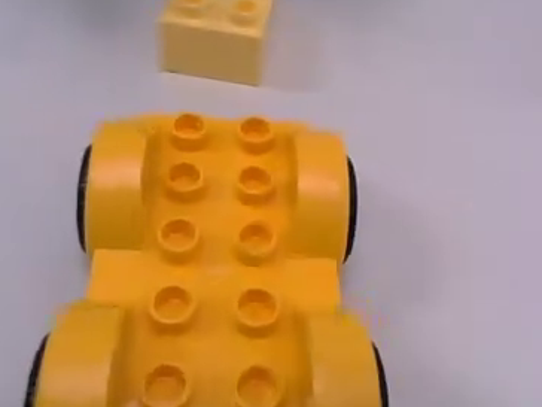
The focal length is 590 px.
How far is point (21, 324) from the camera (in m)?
0.13
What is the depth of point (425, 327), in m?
0.14
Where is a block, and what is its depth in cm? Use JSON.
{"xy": [215, 20], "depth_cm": 17.8}
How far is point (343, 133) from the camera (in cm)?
17.9
